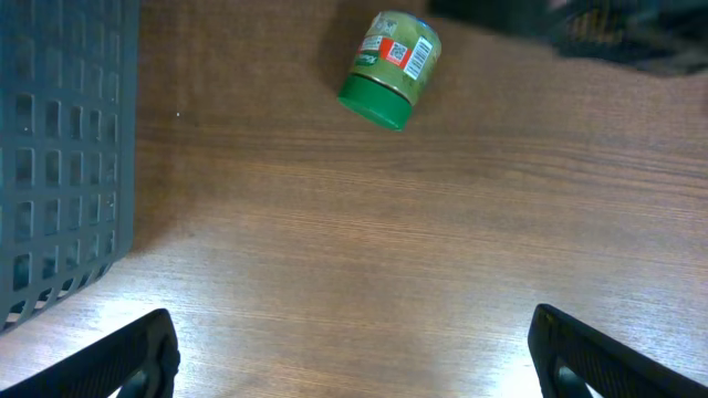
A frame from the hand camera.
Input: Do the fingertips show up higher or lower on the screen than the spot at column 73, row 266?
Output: lower
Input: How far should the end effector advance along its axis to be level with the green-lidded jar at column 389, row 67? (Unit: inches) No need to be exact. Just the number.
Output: 10
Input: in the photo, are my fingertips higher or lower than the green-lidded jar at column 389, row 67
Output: lower
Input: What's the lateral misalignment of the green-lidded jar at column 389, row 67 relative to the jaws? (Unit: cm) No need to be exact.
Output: right by 3
